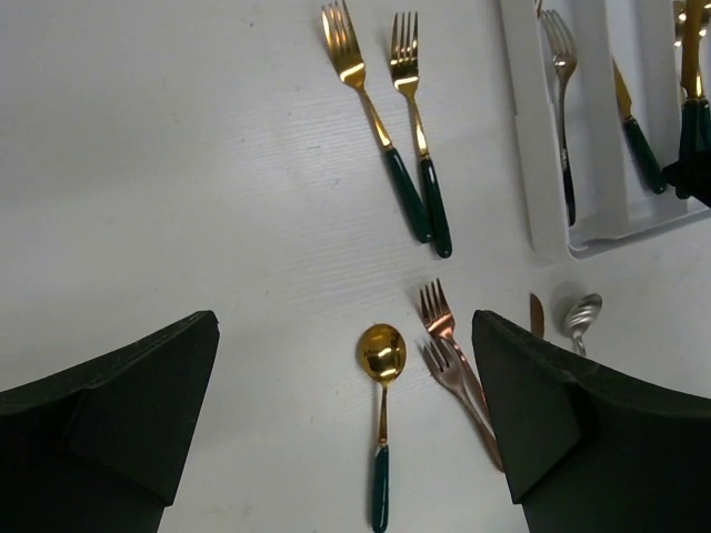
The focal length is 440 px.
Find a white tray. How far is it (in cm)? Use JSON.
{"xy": [620, 211], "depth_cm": 39.9}
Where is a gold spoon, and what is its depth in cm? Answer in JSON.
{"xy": [381, 349], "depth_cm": 35.9}
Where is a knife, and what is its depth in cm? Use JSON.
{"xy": [648, 166], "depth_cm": 42.4}
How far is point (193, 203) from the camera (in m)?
0.303
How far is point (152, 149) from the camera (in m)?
0.291
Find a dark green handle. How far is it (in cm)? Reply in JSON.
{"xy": [413, 205], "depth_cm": 35.0}
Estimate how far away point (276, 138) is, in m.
0.317
